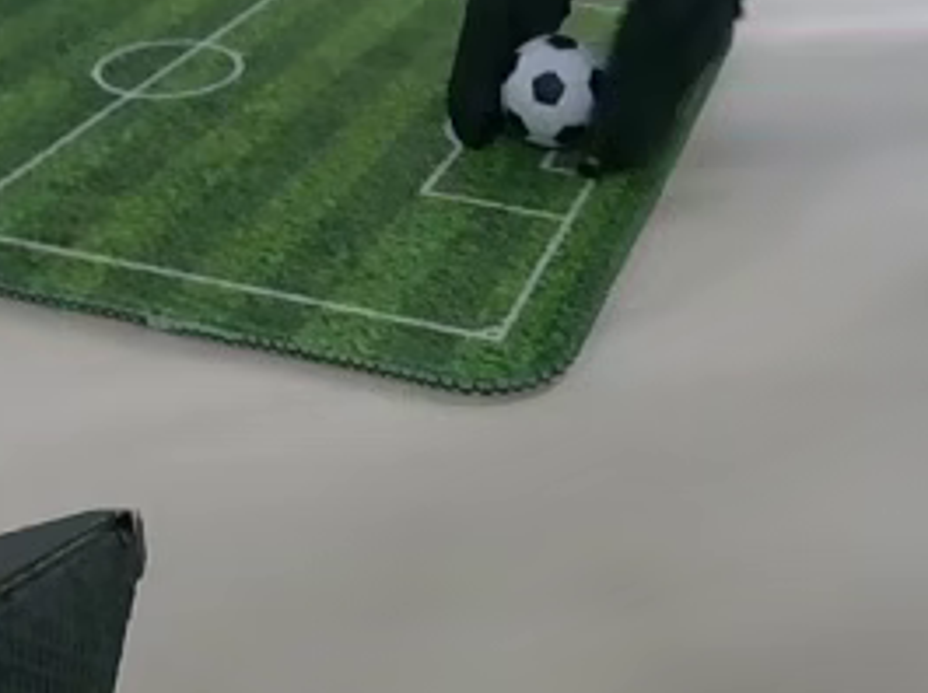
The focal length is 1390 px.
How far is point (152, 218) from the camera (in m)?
0.25
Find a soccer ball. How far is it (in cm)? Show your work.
Location: (551, 92)
Edges: (535, 140), (569, 37)
Apparent size = sqrt((569 - 535)**2 + (140 - 37)**2) = 108 px
Real size ~ 2.2 cm
Depth = focal length * real size / apparent size = 1390 * 2.2 / 108 = 28.3 cm
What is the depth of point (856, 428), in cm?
21.6
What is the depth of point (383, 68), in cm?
31.4
